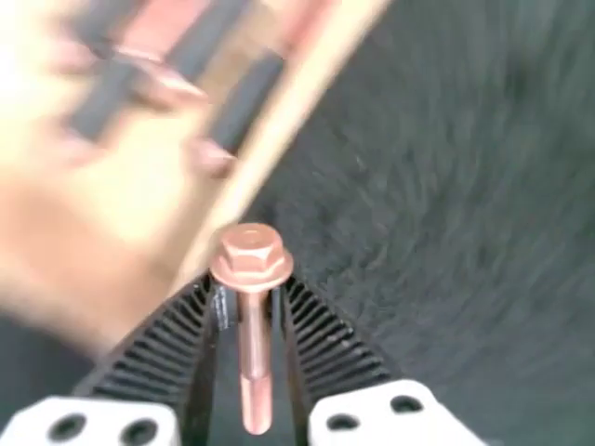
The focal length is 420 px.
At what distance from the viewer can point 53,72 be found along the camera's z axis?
179 mm

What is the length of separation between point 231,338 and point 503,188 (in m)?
0.138

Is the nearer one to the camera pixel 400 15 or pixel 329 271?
pixel 400 15

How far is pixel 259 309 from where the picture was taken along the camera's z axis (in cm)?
11.9

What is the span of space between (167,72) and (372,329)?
138mm

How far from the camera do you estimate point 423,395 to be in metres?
0.077

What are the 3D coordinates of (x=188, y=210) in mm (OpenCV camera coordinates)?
(-49, -6, 187)

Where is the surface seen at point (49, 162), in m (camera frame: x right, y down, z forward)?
(-0.114, -0.028, 0.194)

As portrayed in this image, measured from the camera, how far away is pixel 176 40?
0.163 m

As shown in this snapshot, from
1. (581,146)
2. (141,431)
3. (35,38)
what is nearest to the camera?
(141,431)

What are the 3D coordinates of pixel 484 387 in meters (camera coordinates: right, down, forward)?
(0.081, 0.071, 0.183)

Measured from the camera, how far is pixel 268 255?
0.114 meters

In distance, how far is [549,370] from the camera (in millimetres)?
175

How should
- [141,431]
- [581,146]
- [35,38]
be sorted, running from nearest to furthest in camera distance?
[141,431], [581,146], [35,38]

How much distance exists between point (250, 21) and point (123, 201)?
0.317ft

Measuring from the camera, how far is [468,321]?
6.95 inches

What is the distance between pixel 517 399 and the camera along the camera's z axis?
0.594ft

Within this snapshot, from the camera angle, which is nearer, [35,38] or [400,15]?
[400,15]

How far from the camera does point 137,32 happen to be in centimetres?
16.5

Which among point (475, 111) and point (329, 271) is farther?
point (329, 271)

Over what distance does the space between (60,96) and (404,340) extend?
0.184 metres

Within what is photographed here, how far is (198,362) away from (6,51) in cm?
17.0
